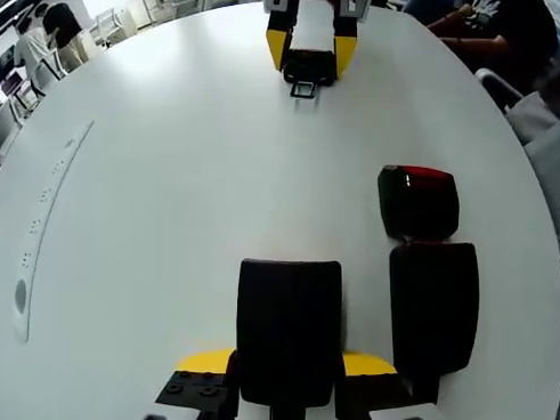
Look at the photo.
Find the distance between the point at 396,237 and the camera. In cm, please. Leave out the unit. 13.7
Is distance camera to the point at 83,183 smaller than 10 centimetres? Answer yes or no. no
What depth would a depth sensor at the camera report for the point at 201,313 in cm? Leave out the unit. 12.9
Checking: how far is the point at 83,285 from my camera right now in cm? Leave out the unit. 14.2
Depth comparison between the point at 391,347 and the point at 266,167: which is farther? point at 266,167
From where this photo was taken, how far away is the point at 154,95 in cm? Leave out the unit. 24.5
